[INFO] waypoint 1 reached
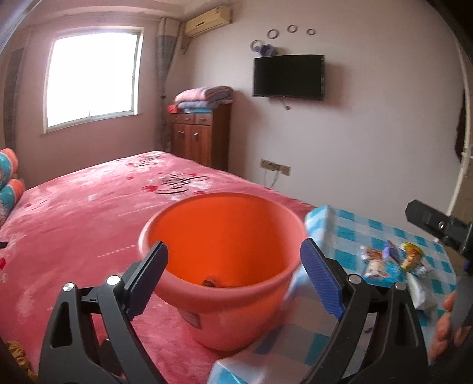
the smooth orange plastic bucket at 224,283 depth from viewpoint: 320 mm
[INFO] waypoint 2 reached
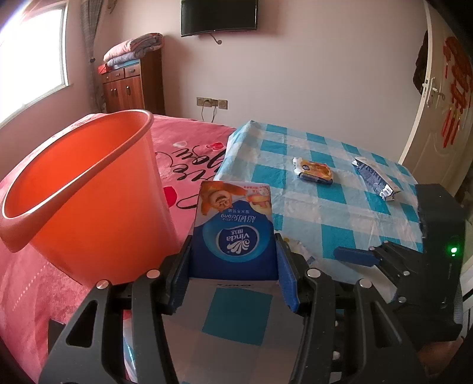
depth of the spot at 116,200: 113 mm
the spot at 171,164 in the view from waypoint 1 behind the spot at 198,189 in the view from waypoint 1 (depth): 337 mm
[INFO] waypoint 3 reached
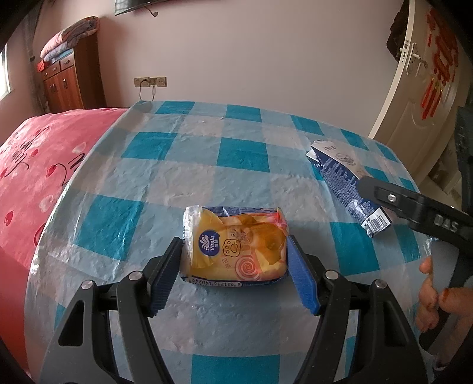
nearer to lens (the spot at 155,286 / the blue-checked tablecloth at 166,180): the spot at 155,286
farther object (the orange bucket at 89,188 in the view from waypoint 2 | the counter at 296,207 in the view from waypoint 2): the counter
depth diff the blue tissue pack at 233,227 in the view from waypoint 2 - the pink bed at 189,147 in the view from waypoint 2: -469 mm
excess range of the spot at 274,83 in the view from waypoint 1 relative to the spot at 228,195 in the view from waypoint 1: 1098 mm
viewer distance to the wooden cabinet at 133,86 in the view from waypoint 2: 1427 mm
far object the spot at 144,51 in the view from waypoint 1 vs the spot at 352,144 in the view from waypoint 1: the spot at 144,51 in the view from waypoint 1
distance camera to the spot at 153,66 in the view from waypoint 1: 1949 mm
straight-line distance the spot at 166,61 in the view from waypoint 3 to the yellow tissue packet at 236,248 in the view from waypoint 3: 1489 mm
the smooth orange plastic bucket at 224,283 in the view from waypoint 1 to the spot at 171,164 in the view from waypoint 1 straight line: 1023 mm
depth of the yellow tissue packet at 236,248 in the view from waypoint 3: 107 mm
